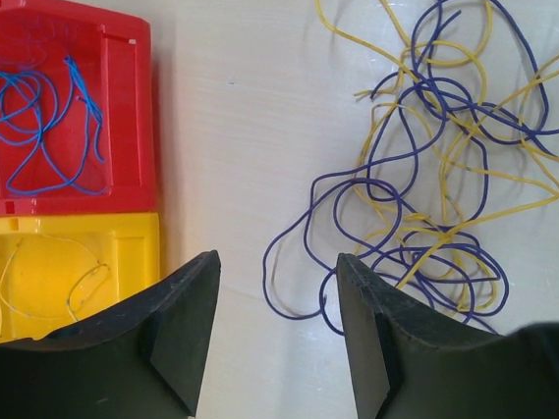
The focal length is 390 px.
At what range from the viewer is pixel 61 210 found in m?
0.218

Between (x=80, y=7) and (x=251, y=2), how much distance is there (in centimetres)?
10.1

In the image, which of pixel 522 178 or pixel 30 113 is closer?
pixel 522 178

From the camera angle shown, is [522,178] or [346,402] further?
[346,402]

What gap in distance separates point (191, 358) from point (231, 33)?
0.212m

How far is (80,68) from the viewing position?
0.281 meters

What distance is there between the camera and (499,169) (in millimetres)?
209

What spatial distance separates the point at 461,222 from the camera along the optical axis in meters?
0.217

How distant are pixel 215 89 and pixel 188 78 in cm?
2.3

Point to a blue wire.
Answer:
[81,93]

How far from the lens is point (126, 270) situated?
238 mm

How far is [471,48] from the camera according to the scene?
210mm

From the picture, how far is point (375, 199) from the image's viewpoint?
0.757 feet

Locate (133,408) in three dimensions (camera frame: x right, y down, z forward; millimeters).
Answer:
(-28, 39, 74)

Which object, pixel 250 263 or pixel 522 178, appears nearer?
pixel 522 178

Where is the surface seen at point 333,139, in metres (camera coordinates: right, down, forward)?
(0.033, -0.043, 0.237)

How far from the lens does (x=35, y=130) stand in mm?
303

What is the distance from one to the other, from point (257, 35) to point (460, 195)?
0.524 feet
